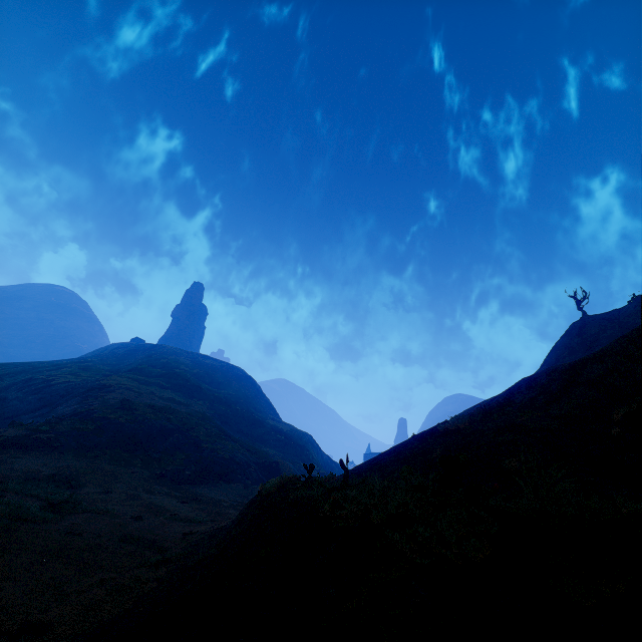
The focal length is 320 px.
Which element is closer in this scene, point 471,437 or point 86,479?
point 471,437

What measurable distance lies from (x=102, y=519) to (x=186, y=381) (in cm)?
5029

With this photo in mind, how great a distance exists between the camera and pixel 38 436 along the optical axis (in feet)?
74.5

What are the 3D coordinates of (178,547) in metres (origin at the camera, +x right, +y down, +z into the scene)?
(-4.18, 6.62, 9.39)

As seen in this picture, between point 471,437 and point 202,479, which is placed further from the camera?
point 202,479

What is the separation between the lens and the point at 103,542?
926 centimetres

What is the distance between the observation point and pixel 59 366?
58.0 m

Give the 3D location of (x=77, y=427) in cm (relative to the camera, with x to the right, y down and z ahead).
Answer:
(-1944, 854, 2566)

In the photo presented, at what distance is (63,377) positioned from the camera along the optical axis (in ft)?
160

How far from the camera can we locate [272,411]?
73.5 metres

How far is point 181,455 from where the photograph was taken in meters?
28.6

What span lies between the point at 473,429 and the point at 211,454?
96.9 feet

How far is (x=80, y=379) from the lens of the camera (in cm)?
4847

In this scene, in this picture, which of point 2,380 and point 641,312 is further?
point 2,380

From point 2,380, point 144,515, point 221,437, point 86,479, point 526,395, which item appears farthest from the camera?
point 2,380

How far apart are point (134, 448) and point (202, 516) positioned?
47.5 ft

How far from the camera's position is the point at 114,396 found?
37312 millimetres

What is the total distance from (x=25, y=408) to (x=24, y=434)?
21457 mm

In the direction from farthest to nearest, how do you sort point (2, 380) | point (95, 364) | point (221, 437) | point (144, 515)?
1. point (95, 364)
2. point (2, 380)
3. point (221, 437)
4. point (144, 515)

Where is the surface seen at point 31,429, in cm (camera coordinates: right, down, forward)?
(-2117, 796, 2348)

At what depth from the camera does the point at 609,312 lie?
3058 centimetres

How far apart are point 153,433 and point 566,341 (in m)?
40.4

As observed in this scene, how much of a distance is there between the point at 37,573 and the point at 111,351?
8199cm
